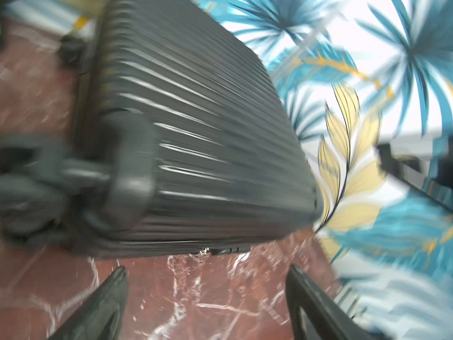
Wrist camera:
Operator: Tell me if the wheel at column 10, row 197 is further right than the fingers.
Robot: No
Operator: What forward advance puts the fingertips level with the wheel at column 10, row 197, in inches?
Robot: That'd be 1.5 in.
